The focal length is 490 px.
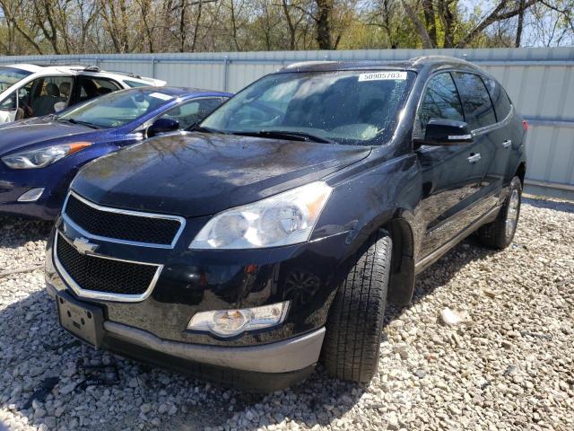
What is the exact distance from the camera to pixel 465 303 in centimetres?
366

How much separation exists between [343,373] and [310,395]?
23 cm

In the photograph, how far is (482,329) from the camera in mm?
3279

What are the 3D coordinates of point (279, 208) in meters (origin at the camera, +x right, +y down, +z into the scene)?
(-0.03, -0.03, 2.12)

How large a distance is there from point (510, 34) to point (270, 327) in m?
23.7

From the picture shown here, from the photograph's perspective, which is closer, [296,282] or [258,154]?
[296,282]

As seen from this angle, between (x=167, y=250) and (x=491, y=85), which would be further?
(x=491, y=85)

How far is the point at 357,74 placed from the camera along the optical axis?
338 centimetres

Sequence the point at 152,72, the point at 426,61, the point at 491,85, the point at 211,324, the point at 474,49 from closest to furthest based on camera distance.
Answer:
the point at 211,324
the point at 426,61
the point at 491,85
the point at 474,49
the point at 152,72

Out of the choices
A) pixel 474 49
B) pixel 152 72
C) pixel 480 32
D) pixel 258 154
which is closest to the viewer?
pixel 258 154

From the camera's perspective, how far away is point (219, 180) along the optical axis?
229 centimetres

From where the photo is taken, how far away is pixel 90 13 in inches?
1019

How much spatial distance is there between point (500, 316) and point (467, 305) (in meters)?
0.24

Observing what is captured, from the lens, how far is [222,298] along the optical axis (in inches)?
79.1

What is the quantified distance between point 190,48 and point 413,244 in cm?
2555

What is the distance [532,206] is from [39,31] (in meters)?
32.5

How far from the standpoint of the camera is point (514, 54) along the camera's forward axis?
8297 millimetres

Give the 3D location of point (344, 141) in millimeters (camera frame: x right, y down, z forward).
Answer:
(336, -430, 2852)

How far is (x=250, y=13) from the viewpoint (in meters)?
28.3

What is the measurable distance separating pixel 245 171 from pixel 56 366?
1481 millimetres

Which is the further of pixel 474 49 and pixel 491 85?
pixel 474 49

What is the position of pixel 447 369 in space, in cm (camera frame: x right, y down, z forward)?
(92, 88, 280)

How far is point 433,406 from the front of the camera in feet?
8.14
